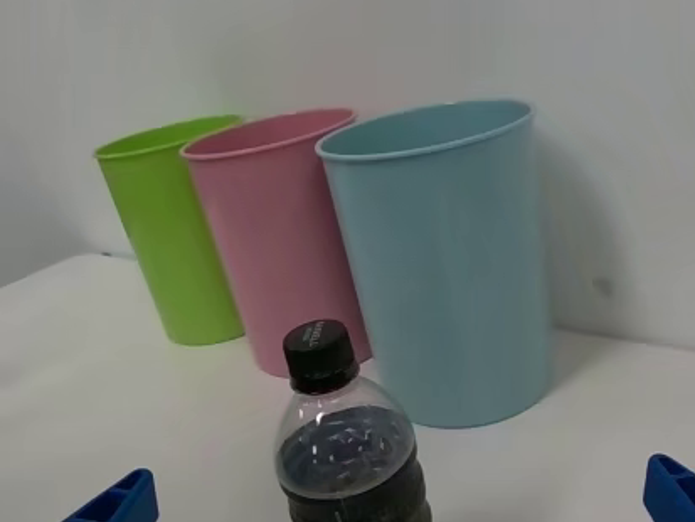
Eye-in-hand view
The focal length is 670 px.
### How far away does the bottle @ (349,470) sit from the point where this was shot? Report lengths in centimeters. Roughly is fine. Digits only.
30

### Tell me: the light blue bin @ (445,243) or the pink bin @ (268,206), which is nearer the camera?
light blue bin

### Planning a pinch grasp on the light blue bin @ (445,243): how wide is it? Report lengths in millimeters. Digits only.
145

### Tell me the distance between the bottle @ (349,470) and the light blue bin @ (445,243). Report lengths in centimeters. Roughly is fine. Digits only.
20

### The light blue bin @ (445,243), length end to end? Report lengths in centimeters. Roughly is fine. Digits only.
27

